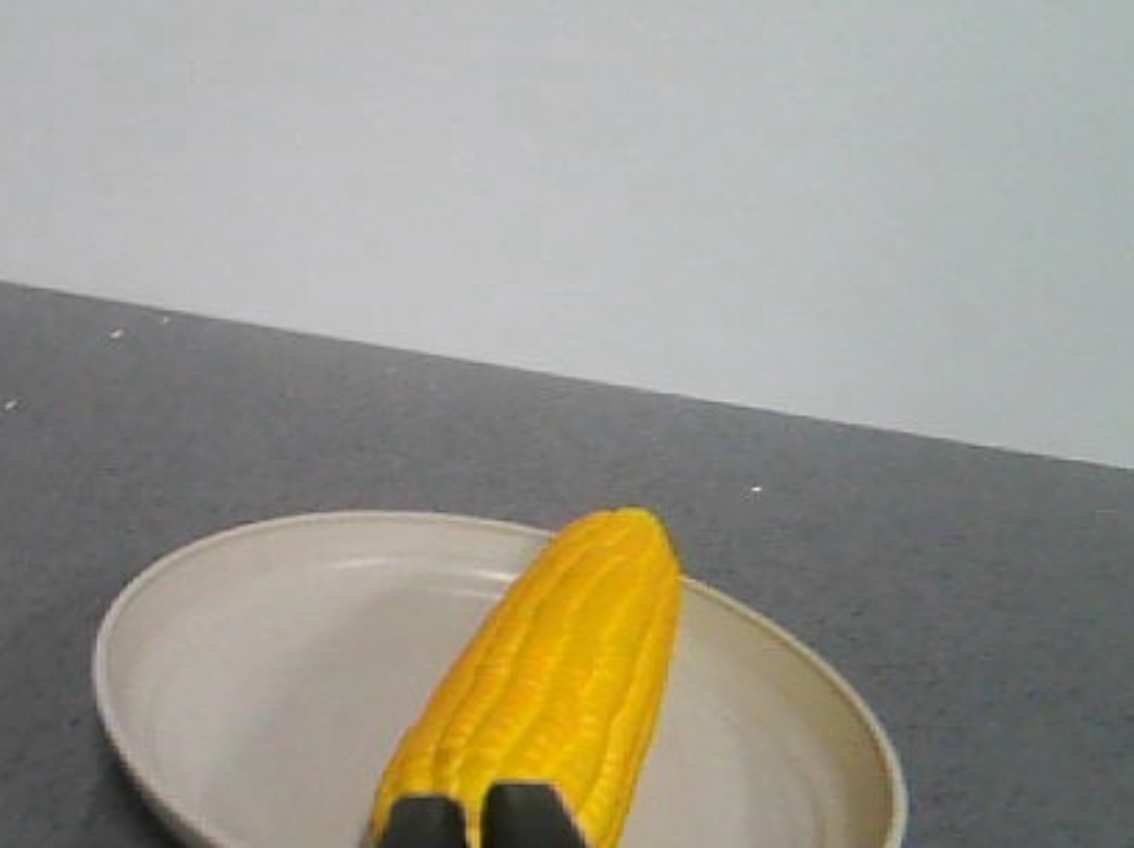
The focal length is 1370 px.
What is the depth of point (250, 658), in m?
0.355
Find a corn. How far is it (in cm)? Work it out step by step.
Location: (547, 696)
Edge pixels: (465, 654), (650, 742)
Size in the image = √((650 - 465)² + (742 - 654)²) = 205 px
Physical size ≈ 4.6 cm
Depth = focal length · physical size / size in the image = 1370 · 4.6 / 205 = 30.7 cm
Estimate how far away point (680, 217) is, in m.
0.637
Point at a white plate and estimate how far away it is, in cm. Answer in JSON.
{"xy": [278, 649], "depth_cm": 36.2}
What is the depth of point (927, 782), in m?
0.378
